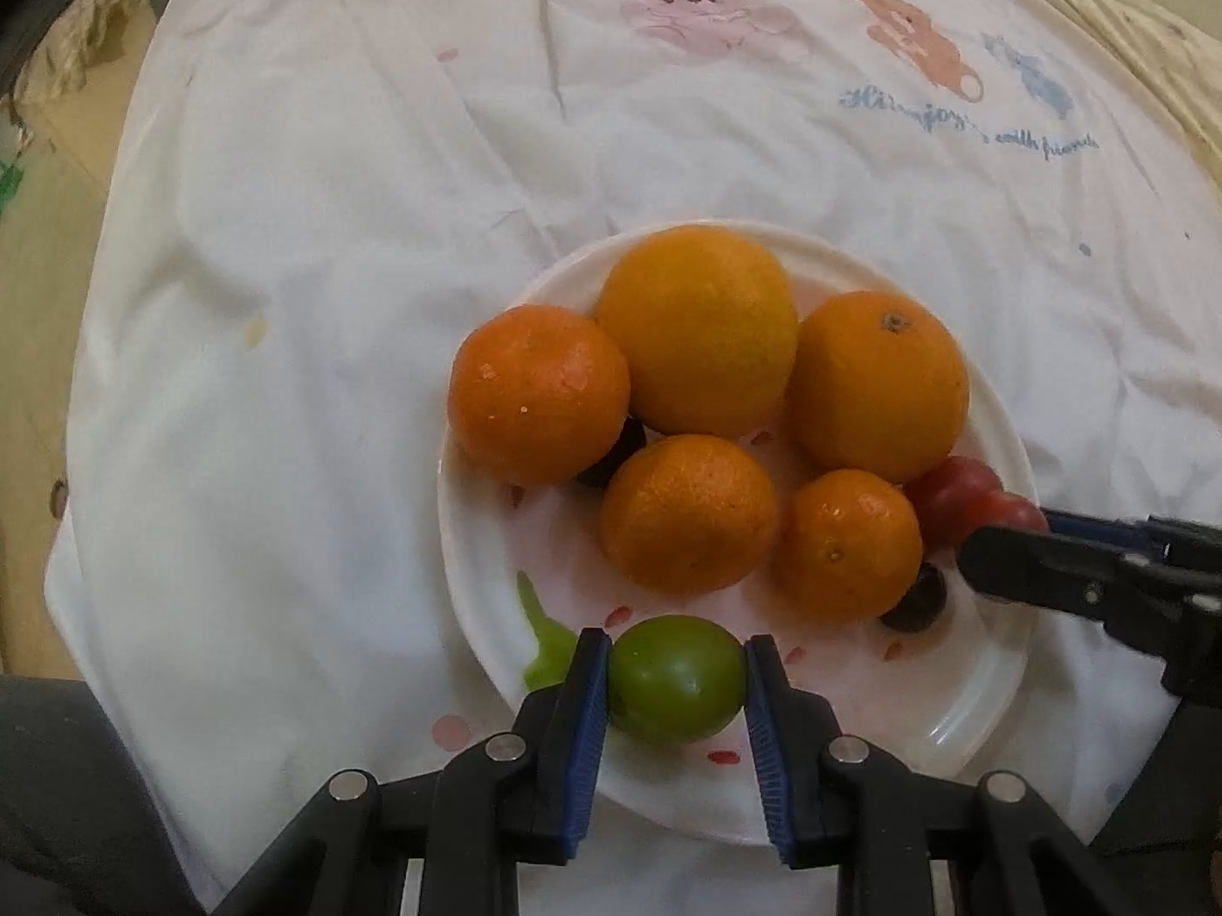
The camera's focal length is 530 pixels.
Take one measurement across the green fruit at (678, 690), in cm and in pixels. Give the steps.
True size ≈ 2.9 cm
Endpoints: (678, 614), (678, 743)
Size in the image = 743 - 614 = 129 px
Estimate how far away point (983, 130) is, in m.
0.237
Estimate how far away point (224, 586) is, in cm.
10.5
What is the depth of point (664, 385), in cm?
12.8
